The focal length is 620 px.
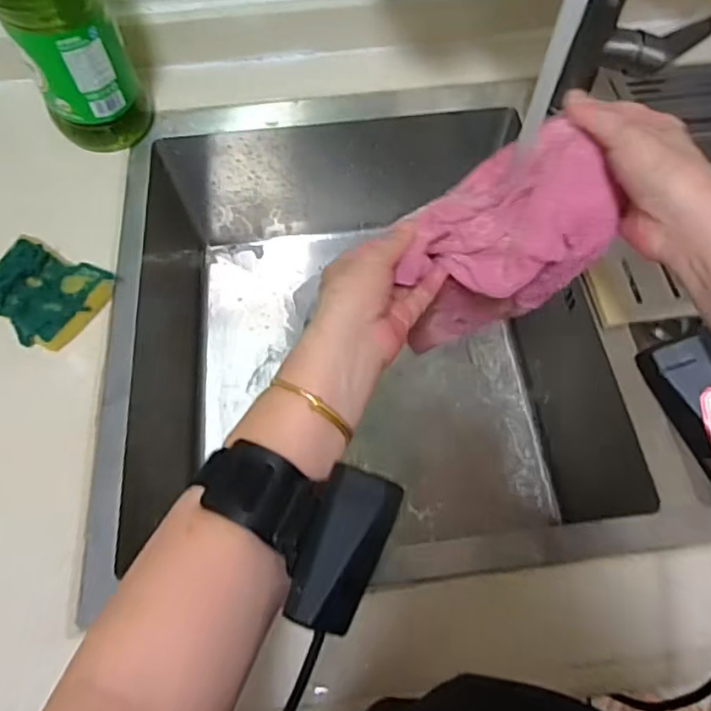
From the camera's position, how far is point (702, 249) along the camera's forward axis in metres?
0.305

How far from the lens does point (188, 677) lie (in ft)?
0.921

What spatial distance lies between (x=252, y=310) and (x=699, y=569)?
20.04 inches

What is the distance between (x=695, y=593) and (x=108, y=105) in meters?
0.588

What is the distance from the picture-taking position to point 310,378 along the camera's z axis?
13.57 inches

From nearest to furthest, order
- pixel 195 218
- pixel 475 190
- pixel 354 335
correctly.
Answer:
pixel 354 335 < pixel 475 190 < pixel 195 218

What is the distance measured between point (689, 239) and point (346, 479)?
21.0cm

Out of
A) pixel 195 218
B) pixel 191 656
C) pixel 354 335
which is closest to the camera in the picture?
pixel 191 656

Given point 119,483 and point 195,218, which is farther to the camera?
point 195,218

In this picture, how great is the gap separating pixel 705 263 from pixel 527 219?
0.108 metres

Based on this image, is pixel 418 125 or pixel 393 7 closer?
pixel 393 7

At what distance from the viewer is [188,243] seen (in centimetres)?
73.2

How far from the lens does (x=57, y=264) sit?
52.2 cm

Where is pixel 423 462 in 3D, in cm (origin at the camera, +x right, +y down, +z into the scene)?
(6.9, 10.0, 66.2)

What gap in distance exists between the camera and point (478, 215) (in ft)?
1.379

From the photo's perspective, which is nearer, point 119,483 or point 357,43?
point 119,483

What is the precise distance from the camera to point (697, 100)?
25.49 inches

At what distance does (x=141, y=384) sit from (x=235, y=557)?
0.826 ft

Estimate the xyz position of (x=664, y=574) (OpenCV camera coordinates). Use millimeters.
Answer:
(202, 135, 440)

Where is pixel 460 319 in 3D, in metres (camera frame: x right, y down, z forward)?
(0.088, -0.035, 0.519)

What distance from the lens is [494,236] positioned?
0.417m

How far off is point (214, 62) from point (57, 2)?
0.634ft

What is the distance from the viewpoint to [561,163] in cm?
36.4
